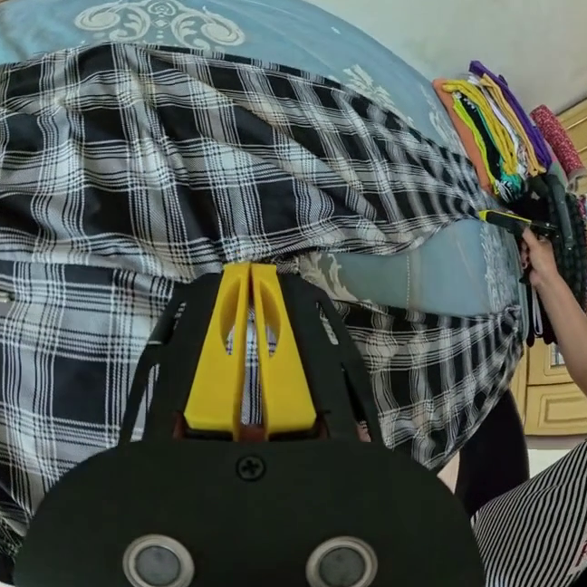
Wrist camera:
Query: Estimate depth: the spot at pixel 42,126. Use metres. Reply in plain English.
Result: Seen from the camera, the spot at pixel 42,126 lies at a depth of 0.126m.
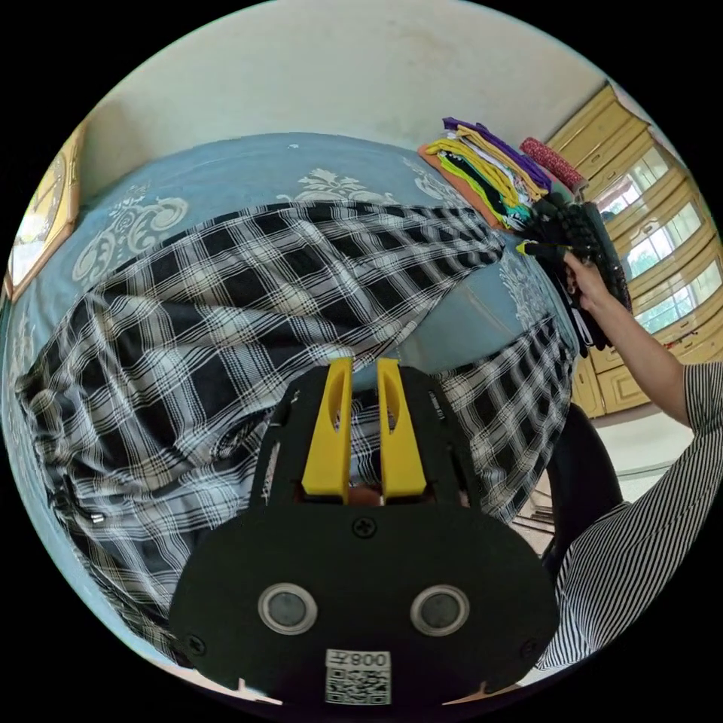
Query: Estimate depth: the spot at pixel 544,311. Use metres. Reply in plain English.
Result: Seen from the camera, the spot at pixel 544,311 lies at a depth of 0.509m.
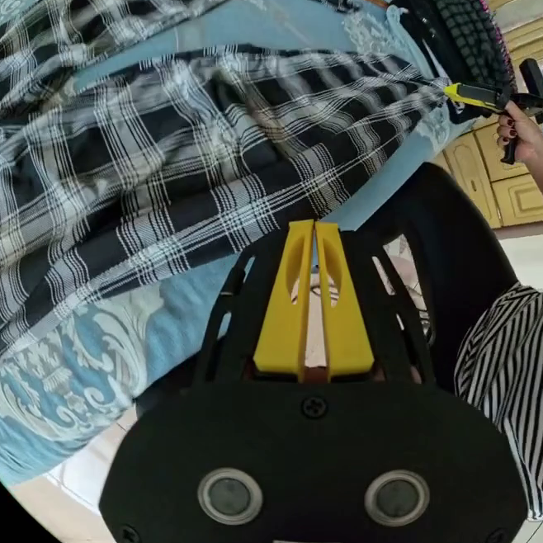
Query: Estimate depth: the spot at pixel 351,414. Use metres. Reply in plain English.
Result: Seen from the camera, the spot at pixel 351,414 lies at a depth of 0.050m.
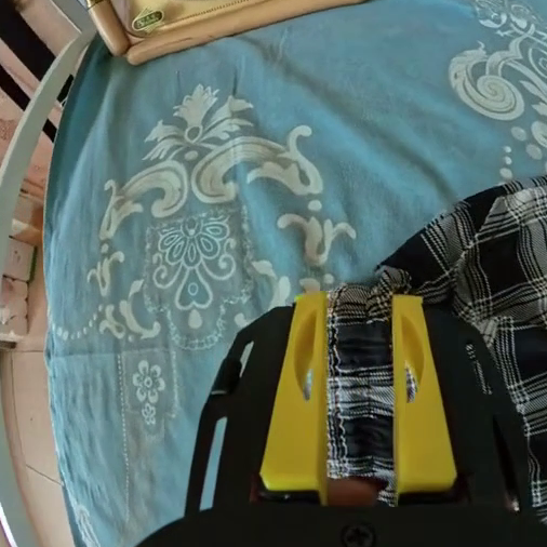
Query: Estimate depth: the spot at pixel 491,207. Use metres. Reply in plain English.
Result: Seen from the camera, the spot at pixel 491,207 lies at a depth of 0.195m.
